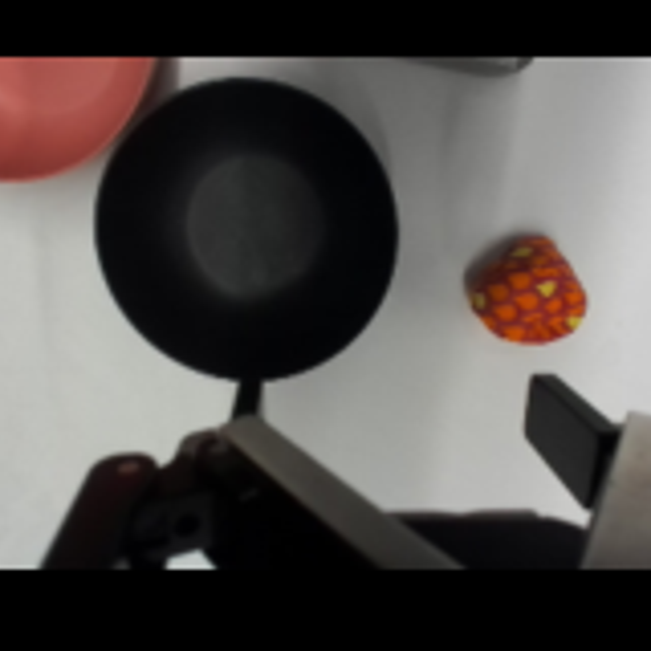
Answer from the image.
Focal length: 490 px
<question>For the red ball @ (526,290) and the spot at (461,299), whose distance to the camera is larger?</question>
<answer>The spot at (461,299) lies farther out.</answer>
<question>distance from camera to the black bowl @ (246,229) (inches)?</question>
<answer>Maybe 13.1 in.</answer>
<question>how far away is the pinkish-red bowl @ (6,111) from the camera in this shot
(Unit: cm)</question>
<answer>Around 30.7 cm.</answer>
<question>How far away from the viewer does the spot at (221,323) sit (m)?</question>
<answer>Close to 0.334 m.</answer>
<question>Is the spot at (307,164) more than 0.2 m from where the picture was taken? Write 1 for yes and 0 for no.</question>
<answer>1</answer>
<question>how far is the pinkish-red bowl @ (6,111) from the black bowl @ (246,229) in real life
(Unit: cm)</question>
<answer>Somewhere around 17.2 cm.</answer>
